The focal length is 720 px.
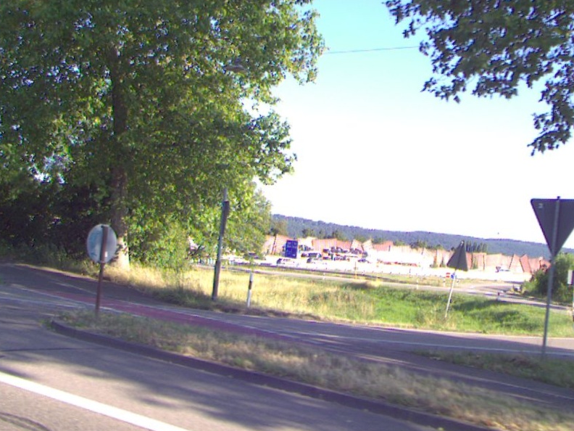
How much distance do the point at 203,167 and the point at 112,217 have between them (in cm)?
378

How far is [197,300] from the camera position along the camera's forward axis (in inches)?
838

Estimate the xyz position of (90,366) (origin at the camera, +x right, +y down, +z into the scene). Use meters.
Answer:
(-2.26, 1.68, 8.27)

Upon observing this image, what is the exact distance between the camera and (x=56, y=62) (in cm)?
2226

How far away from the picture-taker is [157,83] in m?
24.4

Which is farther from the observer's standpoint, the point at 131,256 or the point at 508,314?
the point at 508,314

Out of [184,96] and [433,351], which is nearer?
[433,351]

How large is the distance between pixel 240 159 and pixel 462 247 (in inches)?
328

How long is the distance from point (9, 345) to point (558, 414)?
6.66 m

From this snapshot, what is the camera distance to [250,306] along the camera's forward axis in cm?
2134

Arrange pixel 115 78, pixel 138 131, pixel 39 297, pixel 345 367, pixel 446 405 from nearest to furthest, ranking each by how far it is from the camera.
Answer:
pixel 446 405
pixel 345 367
pixel 39 297
pixel 115 78
pixel 138 131

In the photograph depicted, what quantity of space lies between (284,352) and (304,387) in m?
2.40

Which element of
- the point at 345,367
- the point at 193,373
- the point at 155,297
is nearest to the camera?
the point at 193,373

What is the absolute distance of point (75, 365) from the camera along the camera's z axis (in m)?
8.22

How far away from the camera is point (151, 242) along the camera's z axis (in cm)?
3058

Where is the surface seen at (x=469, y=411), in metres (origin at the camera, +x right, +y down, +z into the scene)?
(1.92, 1.98, 7.35)

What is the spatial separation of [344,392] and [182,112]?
17.5 metres

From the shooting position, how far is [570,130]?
13191 mm

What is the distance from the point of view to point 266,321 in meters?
18.7

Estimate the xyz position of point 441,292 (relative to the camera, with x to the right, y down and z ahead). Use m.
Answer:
(16.68, 8.00, 76.31)

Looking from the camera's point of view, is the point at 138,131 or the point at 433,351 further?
the point at 138,131

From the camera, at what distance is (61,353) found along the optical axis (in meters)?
8.86

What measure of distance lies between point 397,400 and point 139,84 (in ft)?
55.2
